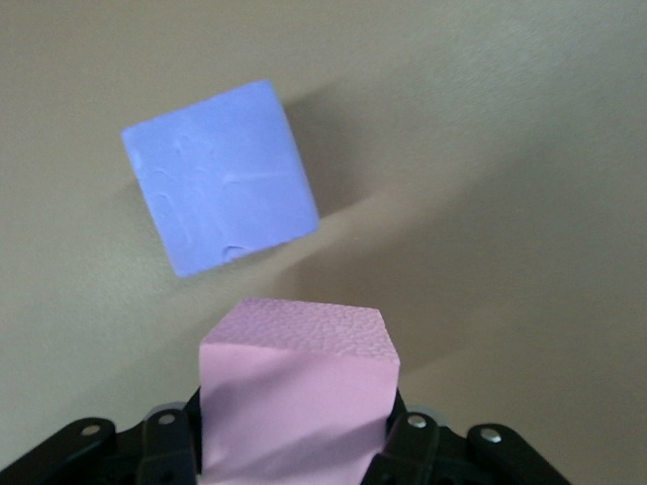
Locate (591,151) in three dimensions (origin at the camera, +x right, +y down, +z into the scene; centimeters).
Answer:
(13.9, -5.0, 20.3)

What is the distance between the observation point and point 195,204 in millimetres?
144

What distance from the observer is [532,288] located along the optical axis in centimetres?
21.3

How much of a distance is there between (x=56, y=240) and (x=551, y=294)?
0.269 m

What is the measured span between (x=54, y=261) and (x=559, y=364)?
0.284 m

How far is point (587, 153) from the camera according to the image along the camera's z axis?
0.666 feet

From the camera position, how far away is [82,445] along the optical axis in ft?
0.325

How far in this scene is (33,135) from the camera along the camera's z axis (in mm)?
198

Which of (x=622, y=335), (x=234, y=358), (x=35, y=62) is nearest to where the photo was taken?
(x=234, y=358)

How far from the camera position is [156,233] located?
0.206 m

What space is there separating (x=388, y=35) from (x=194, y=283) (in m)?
0.162

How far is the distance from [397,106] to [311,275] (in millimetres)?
98

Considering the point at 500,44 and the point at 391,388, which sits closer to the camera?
the point at 391,388

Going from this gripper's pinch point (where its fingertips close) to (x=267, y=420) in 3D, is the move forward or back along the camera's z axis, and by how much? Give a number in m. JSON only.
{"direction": "back", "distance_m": 0.051}

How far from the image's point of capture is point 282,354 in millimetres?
109

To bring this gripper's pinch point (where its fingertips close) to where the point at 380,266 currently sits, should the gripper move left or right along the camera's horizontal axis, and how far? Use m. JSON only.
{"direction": "right", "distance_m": 0.039}

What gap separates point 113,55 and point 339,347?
0.602 feet

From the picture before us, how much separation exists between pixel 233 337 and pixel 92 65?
0.551ft

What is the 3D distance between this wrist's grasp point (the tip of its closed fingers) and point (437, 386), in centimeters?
9.4

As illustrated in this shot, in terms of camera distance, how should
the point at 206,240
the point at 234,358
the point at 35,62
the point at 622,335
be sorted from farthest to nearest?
the point at 622,335 > the point at 35,62 > the point at 206,240 > the point at 234,358

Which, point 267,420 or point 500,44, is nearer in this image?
point 267,420

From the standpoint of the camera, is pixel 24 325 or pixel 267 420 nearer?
pixel 267 420

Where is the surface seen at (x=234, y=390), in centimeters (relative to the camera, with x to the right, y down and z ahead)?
(-2.6, 4.1, 11.1)

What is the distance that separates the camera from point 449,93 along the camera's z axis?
19.8cm

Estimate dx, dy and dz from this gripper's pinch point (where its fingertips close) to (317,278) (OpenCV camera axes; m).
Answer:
(0.006, -0.045, 0.047)

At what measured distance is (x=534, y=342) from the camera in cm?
21.8

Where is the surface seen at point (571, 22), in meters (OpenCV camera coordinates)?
(0.122, -0.112, 0.194)
